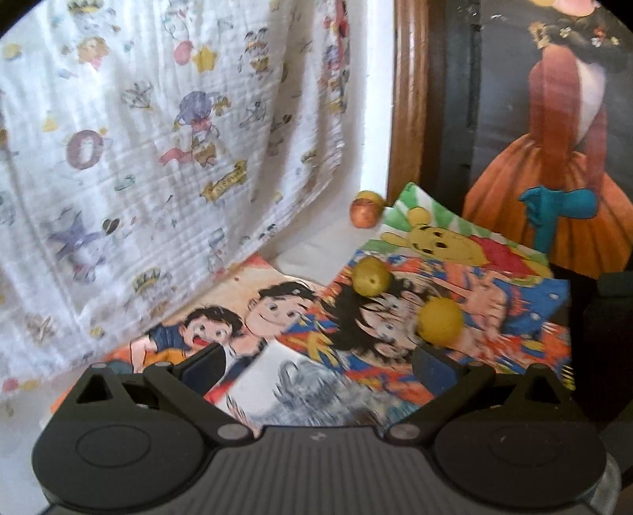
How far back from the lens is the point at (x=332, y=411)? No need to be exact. Around 26 cm
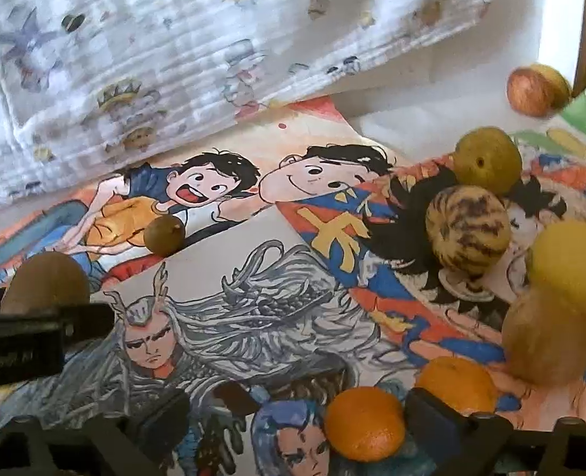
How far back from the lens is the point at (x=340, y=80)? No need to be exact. Around 39 cm
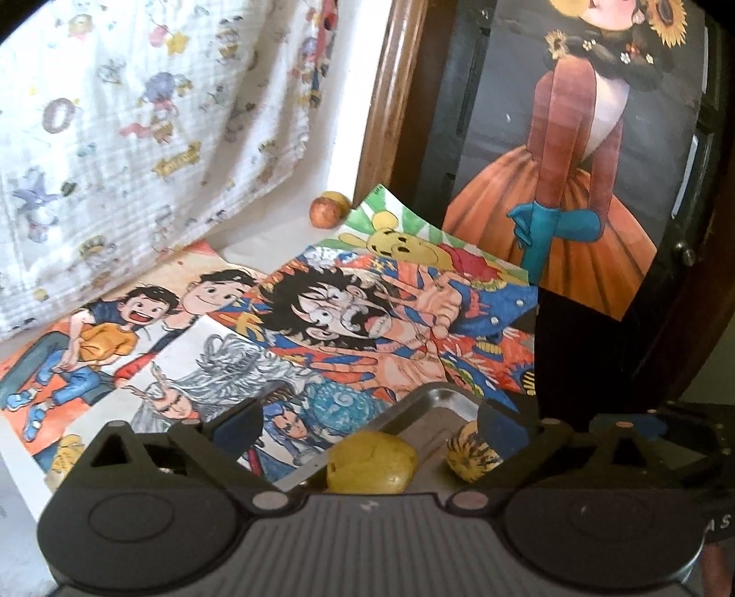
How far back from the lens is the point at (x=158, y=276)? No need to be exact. Around 39 cm
